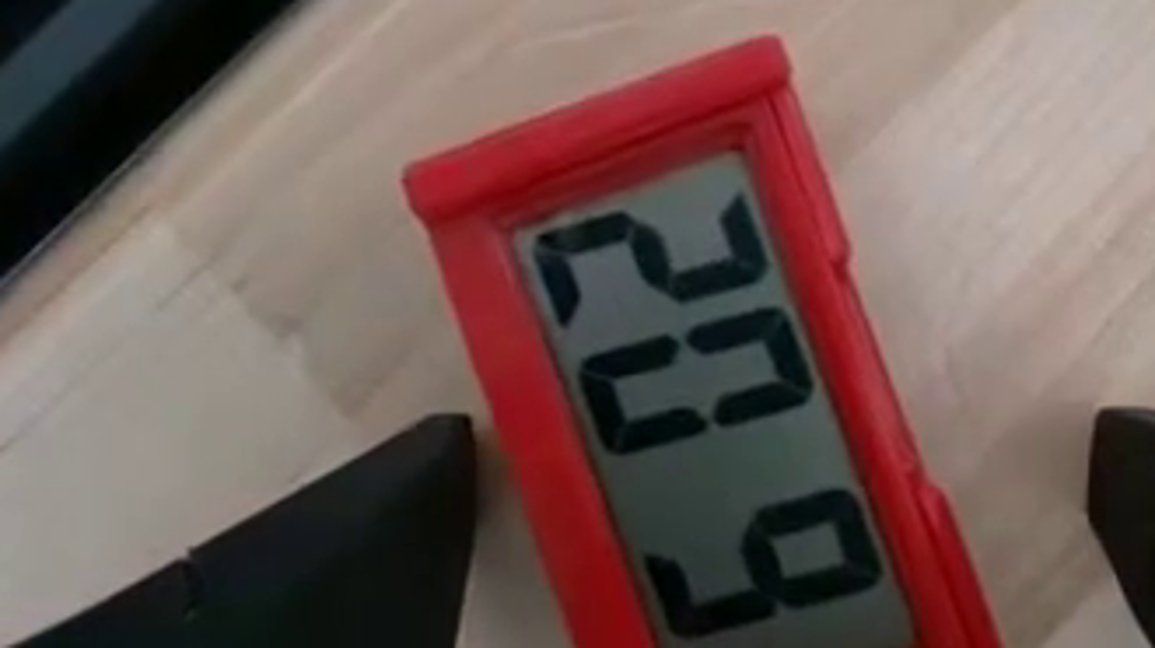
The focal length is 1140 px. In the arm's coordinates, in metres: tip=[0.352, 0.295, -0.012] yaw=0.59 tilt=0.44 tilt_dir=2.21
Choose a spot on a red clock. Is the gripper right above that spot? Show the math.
Red clock: at (715, 436)
Spot straight below the gripper: (802, 467)
Offset right in the picture ≈ -0.008 m
Offset up in the picture ≈ 0.004 m
Picture right, in the arm's axes = (cos(yaw), sin(yaw)) = (cos(0.59), sin(0.59)) = (0.831, 0.556)
Picture up, in the arm's axes = (-sin(yaw), cos(yaw)) = (-0.556, 0.831)
Move = offset right × picture right + offset up × picture up = -0.008 × (0.831, 0.556) + 0.004 × (-0.556, 0.831) = (-0.009, -0.001) m
New position = tip + move = (0.352, 0.295) + (-0.009, -0.001) = (0.343, 0.294) m
Distance to move = √((-0.009)² + (-0.001)²) = 0.009 m
Lined up (within 0.02 m)? 0.009 < 0.02, so yes
